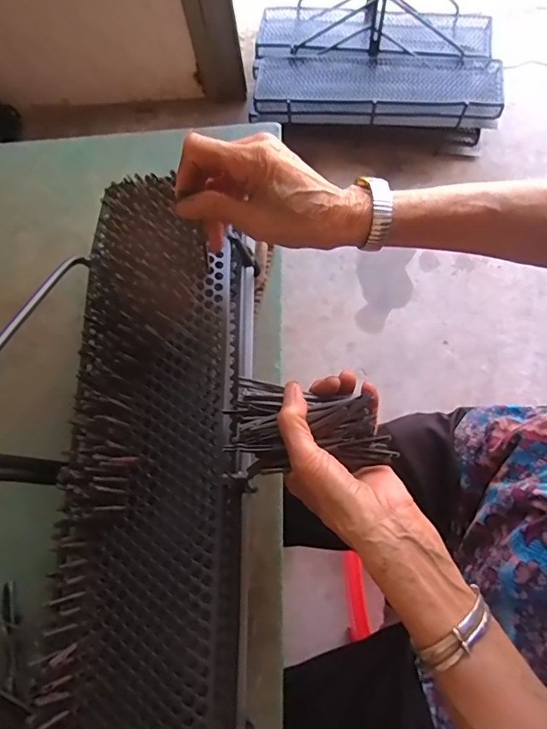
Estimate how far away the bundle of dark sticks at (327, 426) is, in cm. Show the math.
Opposite edges: (224, 449), (390, 437)
Actual size ~ 12.5 cm
Apparent size = sqrt((390 - 224)**2 + (449 - 437)**2) = 166 px
Focal length ~ 470 px
Distance from the camera = focal length * actual size / apparent size = 470 * 12.5 / 166 = 35.4 cm
